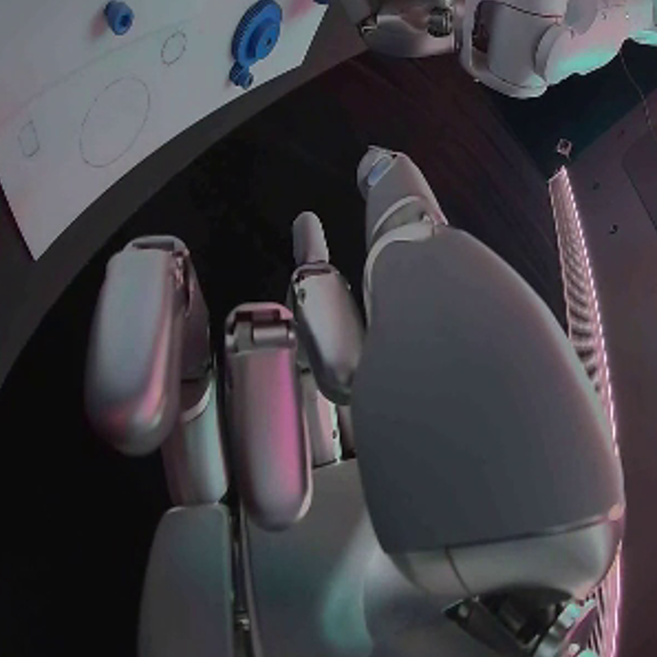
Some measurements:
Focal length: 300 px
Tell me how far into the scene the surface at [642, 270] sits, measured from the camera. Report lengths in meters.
0.977 meters
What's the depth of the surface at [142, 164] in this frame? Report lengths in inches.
9.6 inches
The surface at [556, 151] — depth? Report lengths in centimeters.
189.4 centimeters
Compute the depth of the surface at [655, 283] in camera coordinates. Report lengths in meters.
0.883 meters
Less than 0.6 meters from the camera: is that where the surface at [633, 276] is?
no
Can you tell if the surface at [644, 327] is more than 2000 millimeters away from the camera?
no
